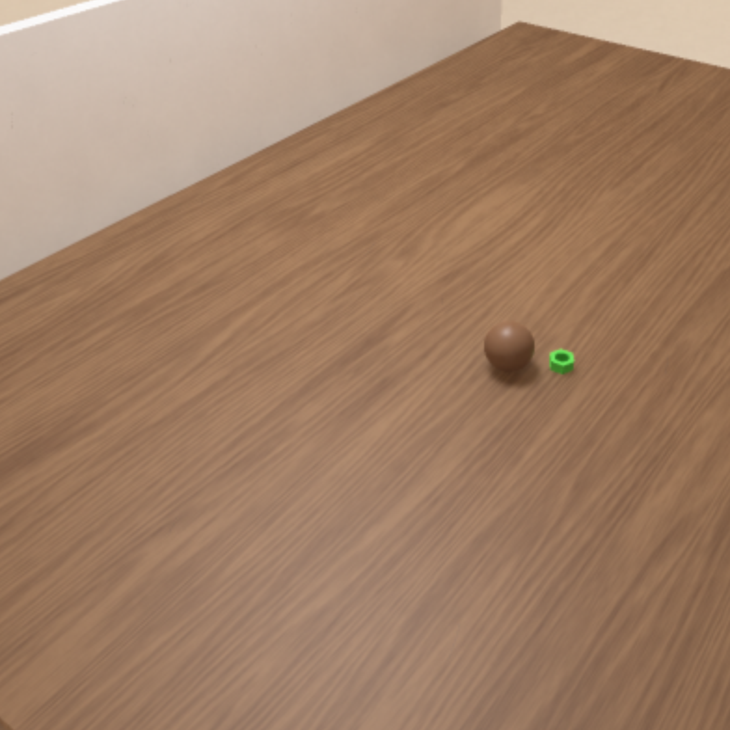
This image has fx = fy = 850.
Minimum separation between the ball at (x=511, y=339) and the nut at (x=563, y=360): 1.6 cm
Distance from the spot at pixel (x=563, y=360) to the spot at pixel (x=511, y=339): 6.3 cm
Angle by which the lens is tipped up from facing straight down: 51°
